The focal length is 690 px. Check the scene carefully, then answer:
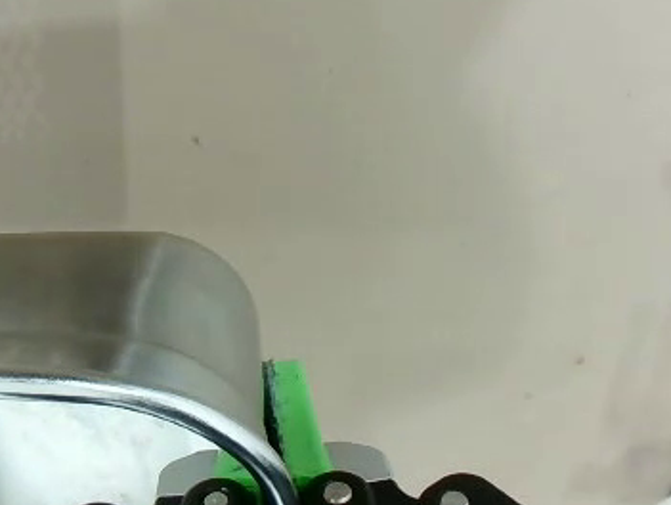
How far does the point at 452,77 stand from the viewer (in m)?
0.24

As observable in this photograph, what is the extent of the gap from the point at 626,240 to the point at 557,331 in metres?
0.05

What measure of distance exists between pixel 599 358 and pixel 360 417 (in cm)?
10.9

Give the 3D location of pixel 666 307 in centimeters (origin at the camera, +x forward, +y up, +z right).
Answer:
(28.3, -2.4, 14.6)

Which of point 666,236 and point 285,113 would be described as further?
point 666,236

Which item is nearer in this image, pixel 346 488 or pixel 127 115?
pixel 346 488

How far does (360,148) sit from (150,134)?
0.246 feet

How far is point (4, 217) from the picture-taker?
24.8 centimetres

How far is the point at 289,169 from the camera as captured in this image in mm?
247

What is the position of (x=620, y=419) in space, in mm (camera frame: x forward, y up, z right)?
(307, -79, 137)

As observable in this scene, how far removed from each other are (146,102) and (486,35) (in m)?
0.12

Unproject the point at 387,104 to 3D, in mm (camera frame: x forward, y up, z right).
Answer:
(239, 52, 18)

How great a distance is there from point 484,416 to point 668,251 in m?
0.11

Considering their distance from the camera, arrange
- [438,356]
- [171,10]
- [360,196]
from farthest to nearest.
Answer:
[438,356] > [360,196] > [171,10]

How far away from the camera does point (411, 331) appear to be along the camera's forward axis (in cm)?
27.9

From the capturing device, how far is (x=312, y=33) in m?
0.23

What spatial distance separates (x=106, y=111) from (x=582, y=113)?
173 millimetres

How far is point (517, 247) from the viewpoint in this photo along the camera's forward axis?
0.27m

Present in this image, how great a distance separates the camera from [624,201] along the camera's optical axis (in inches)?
10.24

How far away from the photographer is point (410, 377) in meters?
0.29

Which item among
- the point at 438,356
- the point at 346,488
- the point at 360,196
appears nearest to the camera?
the point at 346,488

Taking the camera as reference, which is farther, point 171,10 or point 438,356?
point 438,356

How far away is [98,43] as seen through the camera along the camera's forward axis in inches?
8.79
